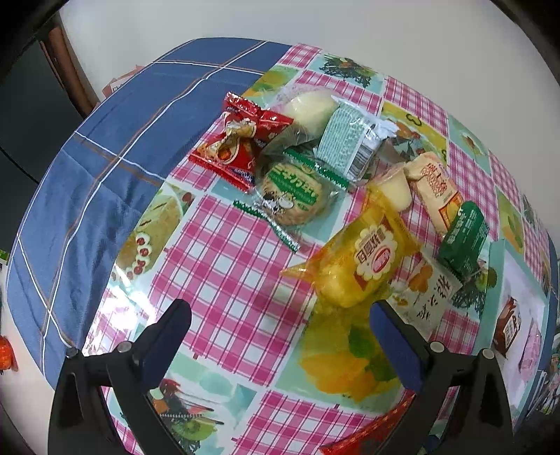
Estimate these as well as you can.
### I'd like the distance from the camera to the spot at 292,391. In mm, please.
140 millimeters

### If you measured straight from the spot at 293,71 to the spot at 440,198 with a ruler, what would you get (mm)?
266 millimeters

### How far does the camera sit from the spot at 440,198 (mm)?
170 millimeters

